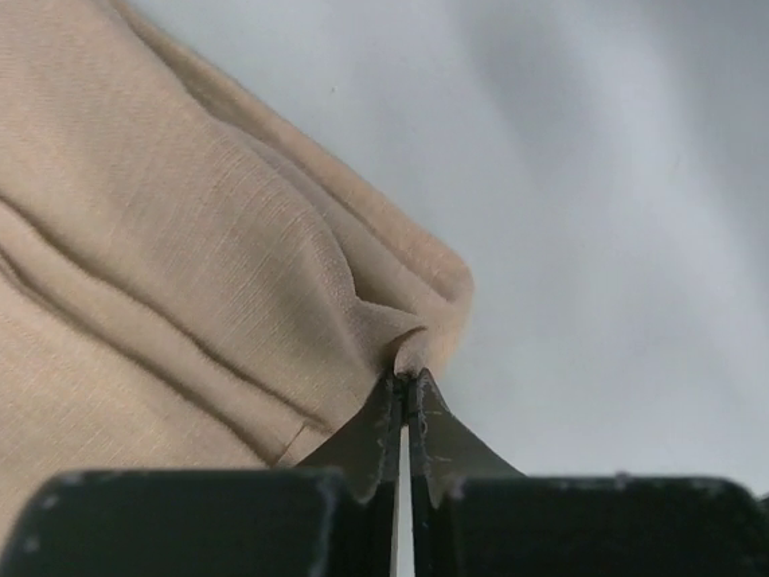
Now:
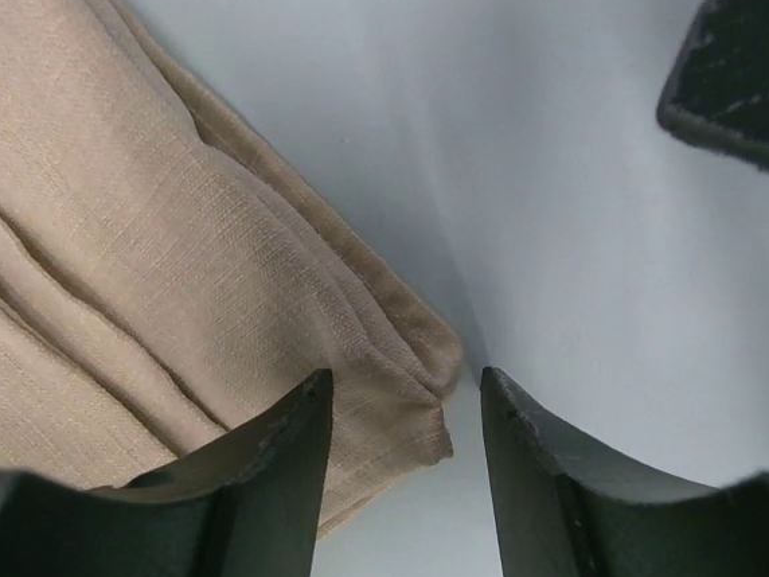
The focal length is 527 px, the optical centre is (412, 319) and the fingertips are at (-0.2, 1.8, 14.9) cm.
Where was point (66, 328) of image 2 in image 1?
[91, 308]
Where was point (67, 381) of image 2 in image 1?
[98, 358]
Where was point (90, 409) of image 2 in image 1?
[123, 383]
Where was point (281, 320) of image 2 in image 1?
[289, 270]
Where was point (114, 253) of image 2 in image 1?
[125, 227]
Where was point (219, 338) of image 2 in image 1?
[234, 298]
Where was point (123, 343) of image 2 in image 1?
[145, 316]
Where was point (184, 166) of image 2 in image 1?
[178, 120]
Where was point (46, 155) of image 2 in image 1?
[51, 138]
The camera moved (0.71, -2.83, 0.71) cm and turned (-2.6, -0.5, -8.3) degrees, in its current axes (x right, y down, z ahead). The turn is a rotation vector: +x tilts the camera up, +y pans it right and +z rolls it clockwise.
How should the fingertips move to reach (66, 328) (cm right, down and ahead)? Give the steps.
In image 1: (91, 308)
Lens distortion: small
Corrected for the turn = (91, 308) rotated by (2.6, 0.5, 8.3) degrees = (103, 238)
Parallax in y = 238 − 328 = -90 px
Pixels from centre = 238 − 319 = -81 px
Depth = (focal length × move down − pixels from centre × move ahead) ÷ parallax = (527 × (-2.83) − (-81) × 0.71) ÷ (-90) = (-1491.41 − (-57.51)) ÷ (-90) = -1433.9 ÷ (-90) = 15.9 cm
Right of the camera ≈ -10.6 cm
Down from the camera ≈ 0.3 cm
From the fingertips = (right, down, depth) − fingertips = (-10.6, 0.3, 15.9) − (-0.2, 1.8, 14.9) = (-10.4, -1.5, 1.0) cm
If I closed now, would that point be between the fingertips? no
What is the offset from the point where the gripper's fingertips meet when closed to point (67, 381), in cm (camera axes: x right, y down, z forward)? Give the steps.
In image 1: (98, 358)
Lens distortion: small
Corrected for the turn = (98, 358) rotated by (2.6, 0.5, 8.3) degrees = (104, 289)
Parallax in y = 289 − 381 = -92 px
Pixels from centre = 289 − 319 = -30 px
Depth = (focal length × move down − pixels from centre × move ahead) ÷ parallax = (527 × (-2.83) − (-30) × 0.71) ÷ (-92) = (-1491.41 − (-21.3)) ÷ (-92) = -1470.11 ÷ (-92) = 16.0 cm
Right of the camera = (x − centre x) × depth ÷ focal length = (67 − 412) × 16.0 ÷ 527 = -10.5 cm
Down from the camera = (y − centre y) × depth ÷ focal length = (381 − 319) × 16.0 ÷ 527 = 1.9 cm
From the fingertips = (right, down, depth) − fingertips = (-10.5, 1.9, 16.0) − (-0.2, 1.8, 14.9) = (-10.3, 0.1, 1.1) cm
If I closed now, would that point be between the fingertips? no
